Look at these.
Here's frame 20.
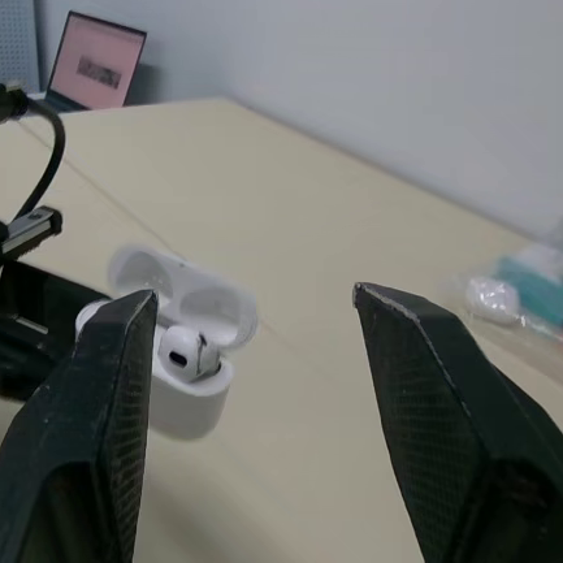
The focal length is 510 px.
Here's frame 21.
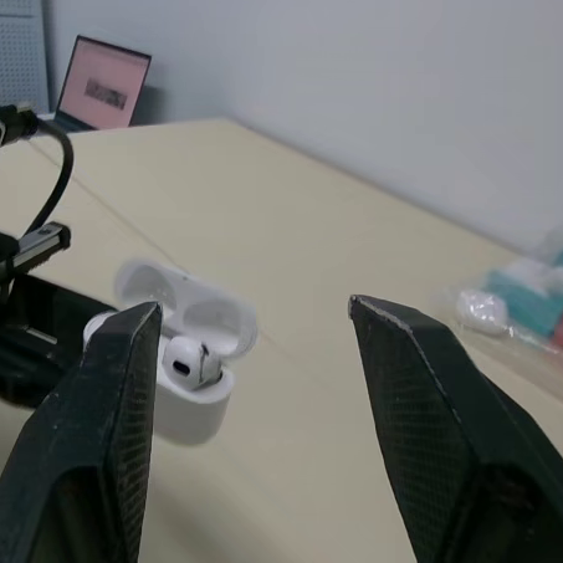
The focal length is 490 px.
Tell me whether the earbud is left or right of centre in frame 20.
left
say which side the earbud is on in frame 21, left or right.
left
